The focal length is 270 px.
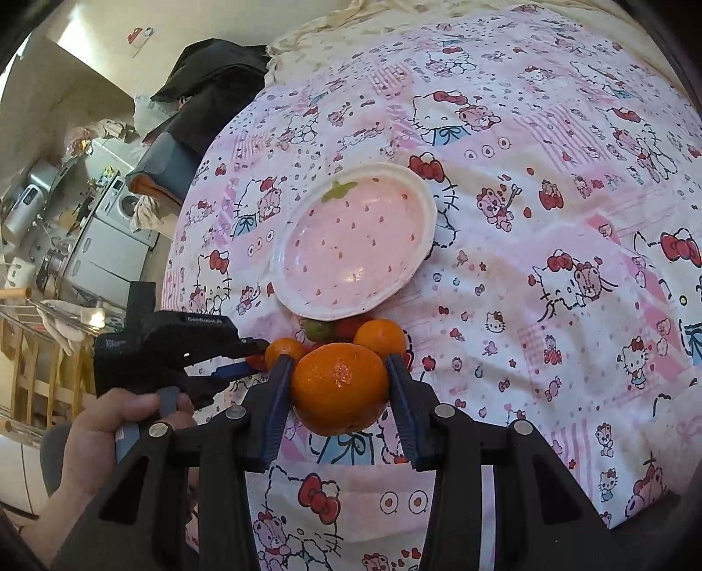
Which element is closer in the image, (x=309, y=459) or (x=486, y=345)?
(x=486, y=345)

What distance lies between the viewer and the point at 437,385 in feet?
0.62

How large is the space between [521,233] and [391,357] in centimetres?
18.6

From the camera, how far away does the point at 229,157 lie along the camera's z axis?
495 mm

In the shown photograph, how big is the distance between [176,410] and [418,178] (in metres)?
0.30

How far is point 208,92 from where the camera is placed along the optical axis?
0.72m

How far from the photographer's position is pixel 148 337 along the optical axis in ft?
0.48

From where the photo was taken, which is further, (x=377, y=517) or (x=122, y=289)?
(x=122, y=289)

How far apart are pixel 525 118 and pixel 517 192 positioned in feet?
0.40

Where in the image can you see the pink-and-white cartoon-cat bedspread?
(548, 220)

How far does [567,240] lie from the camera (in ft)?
0.54

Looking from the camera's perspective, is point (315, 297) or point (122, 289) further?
point (122, 289)

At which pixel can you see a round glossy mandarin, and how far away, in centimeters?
[340, 386], 9.3 centimeters

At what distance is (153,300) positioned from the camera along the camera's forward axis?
193 millimetres

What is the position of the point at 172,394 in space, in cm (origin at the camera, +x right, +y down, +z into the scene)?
(-12.2, 7.5, 16.0)

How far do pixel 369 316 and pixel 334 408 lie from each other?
6.17 inches

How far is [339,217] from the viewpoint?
13.06 inches

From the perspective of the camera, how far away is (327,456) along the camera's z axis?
7.77 inches

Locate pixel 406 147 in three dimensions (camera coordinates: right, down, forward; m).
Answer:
(0.080, -0.173, 0.285)
